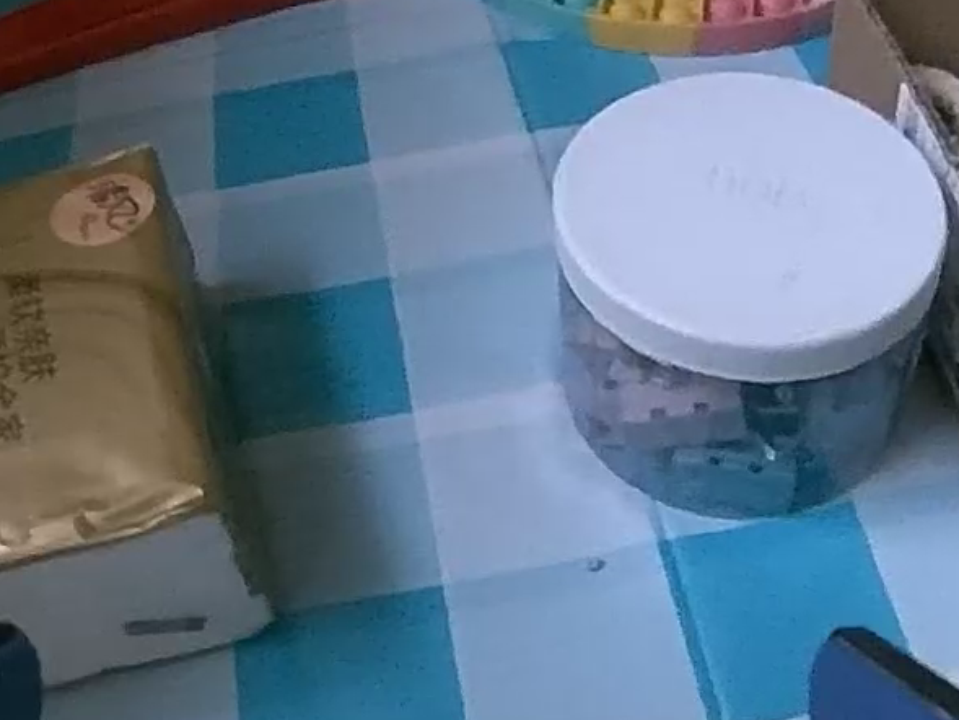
Can you tell how far the white-lidded jar at 751,237 is from the camera? [centimetres] Format: JSON
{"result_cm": 27.1}
Grasp planning: width of the white-lidded jar at 751,237? [centimetres] Format: JSON
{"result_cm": 8.6}
How far is the gold tissue pack at 28,412 from where the picture was taken? [centimetres] Format: JSON
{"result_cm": 27.1}
